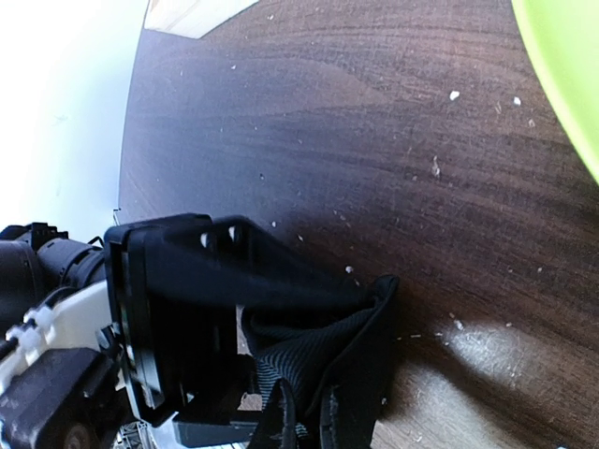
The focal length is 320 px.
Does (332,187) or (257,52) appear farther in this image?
(257,52)

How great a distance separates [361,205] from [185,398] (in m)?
0.114

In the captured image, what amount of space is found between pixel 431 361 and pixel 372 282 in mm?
37

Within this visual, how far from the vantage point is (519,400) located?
7.3cm

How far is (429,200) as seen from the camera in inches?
3.96

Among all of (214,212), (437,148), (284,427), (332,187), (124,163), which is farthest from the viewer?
(124,163)

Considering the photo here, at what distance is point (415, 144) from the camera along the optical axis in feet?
0.339

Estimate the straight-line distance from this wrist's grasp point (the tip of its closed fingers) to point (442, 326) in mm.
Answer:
49

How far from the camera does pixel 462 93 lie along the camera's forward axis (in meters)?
0.088

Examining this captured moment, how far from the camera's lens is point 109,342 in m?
0.104

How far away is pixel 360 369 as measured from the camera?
0.088m

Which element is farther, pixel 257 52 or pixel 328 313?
pixel 257 52

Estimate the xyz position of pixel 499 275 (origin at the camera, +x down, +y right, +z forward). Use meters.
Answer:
(0.016, 0.059, 0.082)

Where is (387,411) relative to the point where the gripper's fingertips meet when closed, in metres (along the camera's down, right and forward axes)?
(0.024, 0.033, 0.021)

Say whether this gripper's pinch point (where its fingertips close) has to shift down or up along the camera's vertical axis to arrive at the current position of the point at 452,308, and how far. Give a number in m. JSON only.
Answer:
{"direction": "up", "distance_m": 0.026}

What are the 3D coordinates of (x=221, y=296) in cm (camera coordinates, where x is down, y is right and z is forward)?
(2.5, -2.7, 10.1)

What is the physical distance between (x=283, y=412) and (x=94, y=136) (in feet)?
2.321

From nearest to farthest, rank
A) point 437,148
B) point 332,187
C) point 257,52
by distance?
point 437,148 → point 332,187 → point 257,52

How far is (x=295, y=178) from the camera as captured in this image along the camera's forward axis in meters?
0.152

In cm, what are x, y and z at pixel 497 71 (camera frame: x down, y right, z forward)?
(-4.7, 6.0, 7.8)

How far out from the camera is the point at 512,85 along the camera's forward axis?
0.075 metres

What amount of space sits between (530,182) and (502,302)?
36 mm

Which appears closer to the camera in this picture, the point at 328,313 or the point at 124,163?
the point at 328,313

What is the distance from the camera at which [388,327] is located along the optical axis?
0.327ft

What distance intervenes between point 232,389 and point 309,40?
173mm

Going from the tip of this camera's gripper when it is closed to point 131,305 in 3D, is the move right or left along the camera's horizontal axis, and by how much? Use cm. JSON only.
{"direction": "left", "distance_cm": 6.5}
